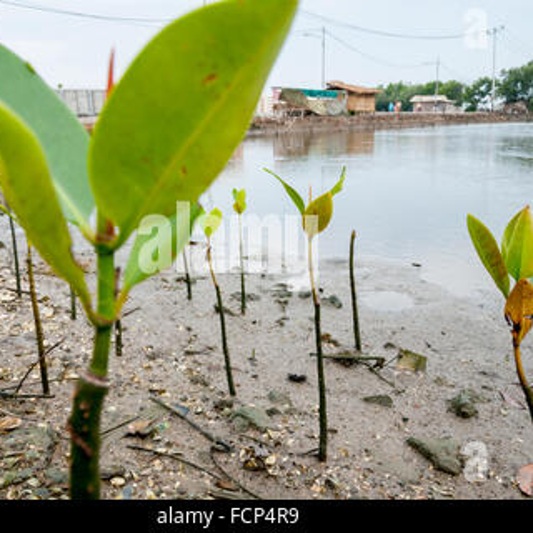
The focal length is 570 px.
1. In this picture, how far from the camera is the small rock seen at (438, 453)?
67.3 cm.
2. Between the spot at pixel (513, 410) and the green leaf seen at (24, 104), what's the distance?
76.1 cm.
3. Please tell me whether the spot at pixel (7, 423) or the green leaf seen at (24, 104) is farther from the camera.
The spot at pixel (7, 423).
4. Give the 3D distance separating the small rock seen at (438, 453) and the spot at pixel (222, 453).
25.7 cm.
